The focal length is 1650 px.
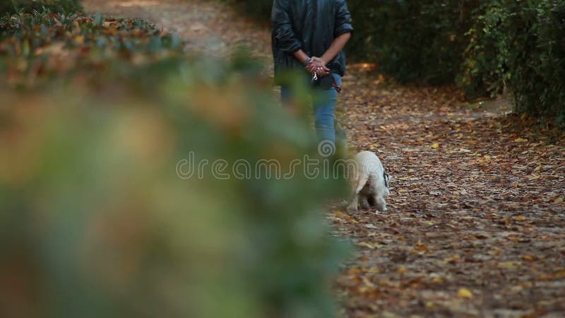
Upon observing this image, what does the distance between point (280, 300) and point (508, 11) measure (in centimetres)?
1450

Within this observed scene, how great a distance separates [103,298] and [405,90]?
71.8 feet

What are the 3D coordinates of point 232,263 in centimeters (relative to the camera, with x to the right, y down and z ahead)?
(-16, 33, 518)

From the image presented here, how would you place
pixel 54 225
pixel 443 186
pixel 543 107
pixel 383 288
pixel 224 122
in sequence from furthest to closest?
pixel 543 107
pixel 443 186
pixel 383 288
pixel 224 122
pixel 54 225

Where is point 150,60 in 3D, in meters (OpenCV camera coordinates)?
(-0.51, -0.38, 6.37)

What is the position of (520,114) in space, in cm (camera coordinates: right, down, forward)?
(292, -55, 2030)

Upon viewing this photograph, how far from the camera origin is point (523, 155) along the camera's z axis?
1731 cm

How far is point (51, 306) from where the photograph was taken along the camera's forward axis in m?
4.64

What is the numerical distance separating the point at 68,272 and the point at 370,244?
6328 mm

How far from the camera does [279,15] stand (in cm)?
1326

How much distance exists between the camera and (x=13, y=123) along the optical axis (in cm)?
523

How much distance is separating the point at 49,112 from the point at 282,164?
0.98 m

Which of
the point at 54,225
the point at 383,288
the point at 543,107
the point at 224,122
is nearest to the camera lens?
the point at 54,225

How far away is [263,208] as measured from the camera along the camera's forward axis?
5605mm

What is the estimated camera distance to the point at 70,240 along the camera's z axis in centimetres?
471

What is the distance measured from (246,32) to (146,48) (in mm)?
32097

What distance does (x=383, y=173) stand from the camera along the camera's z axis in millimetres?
12969

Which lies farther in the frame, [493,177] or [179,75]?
[493,177]

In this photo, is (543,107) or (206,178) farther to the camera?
(543,107)

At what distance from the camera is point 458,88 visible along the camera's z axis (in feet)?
83.4

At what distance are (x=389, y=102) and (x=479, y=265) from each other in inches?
607

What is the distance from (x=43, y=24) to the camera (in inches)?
465

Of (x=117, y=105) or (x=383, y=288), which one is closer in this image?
(x=117, y=105)
